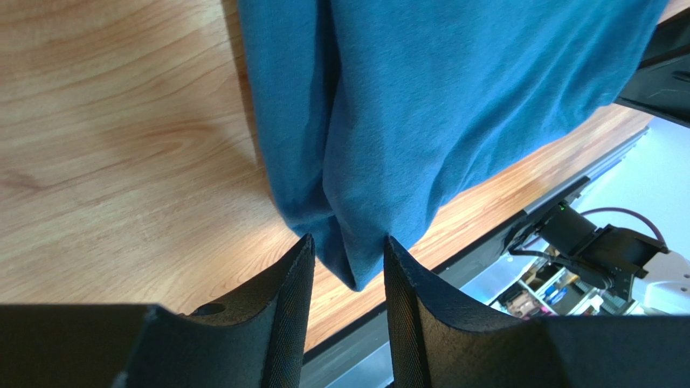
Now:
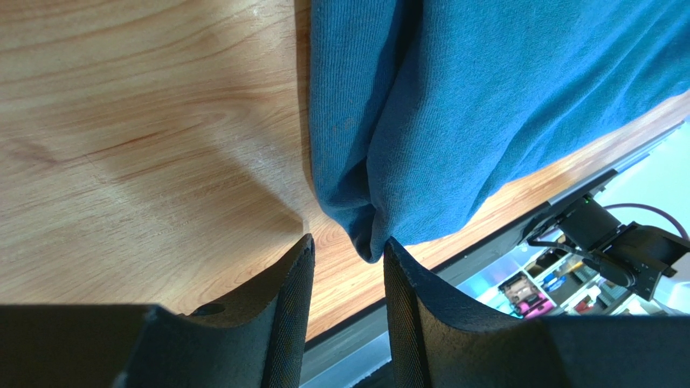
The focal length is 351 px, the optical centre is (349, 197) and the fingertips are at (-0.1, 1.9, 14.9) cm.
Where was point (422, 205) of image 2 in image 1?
[382, 214]
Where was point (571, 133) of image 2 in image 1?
[515, 141]
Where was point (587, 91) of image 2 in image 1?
[519, 103]
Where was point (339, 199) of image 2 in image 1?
[299, 213]
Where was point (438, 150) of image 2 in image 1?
[381, 162]
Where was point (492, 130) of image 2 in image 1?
[423, 140]
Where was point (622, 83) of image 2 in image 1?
[554, 95]
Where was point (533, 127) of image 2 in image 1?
[474, 137]
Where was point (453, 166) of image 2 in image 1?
[400, 176]
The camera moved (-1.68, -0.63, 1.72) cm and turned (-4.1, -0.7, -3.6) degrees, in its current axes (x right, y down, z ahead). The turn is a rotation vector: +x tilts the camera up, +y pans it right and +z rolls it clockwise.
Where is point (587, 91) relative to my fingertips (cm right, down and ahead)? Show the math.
Same point in image 1: (519, 103)
Lens distortion: small
With the camera's turn undone = (519, 103) rotated by (4.1, 0.7, 3.6) degrees = (535, 86)
Disparity in x = 535 - 587 = -52 px
Pixels from centre = 535 - 349 = 186 px
Depth = (focal length * move right - pixels from centre * move ahead) / disparity = (351 * (-1.68) - 186 * 1.72) / (-52) = (-589.68 - 319.92) / (-52) = -909.6 / (-52) = 17.5 cm
Right of the camera = (x - centre x) * depth / focal length = (587 - 349) * 17.5 / 351 = 11.9 cm
Down from the camera = (y - centre y) * depth / focal length = (91 - 197) * 17.5 / 351 = -5.3 cm
Offset = (right, down, depth) - fingertips = (11.9, -5.3, 17.5) - (-0.1, 1.9, 14.9) = (12.0, -7.2, 2.6) cm
Between the fingers? no
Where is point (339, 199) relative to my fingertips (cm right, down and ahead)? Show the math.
Same point in image 1: (299, 213)
Lens distortion: small
With the camera's turn undone = (299, 213) rotated by (4.1, 0.7, 3.6) degrees = (303, 185)
Disparity in x = 303 - 339 = -36 px
Pixels from centre = 303 - 349 = -46 px
Depth = (focal length * move right - pixels from centre * move ahead) / disparity = (351 * (-1.68) - (-46) * 1.72) / (-36) = (-589.68 - (-79.12)) / (-36) = -510.56 / (-36) = 14.2 cm
Right of the camera = (x - centre x) * depth / focal length = (339 - 349) * 14.2 / 351 = -0.4 cm
Down from the camera = (y - centre y) * depth / focal length = (199 - 197) * 14.2 / 351 = 0.1 cm
Offset = (right, down, depth) - fingertips = (-0.4, 0.1, 14.2) - (-0.1, 1.9, 14.9) = (-0.3, -1.8, -0.7) cm
Between the fingers? maybe
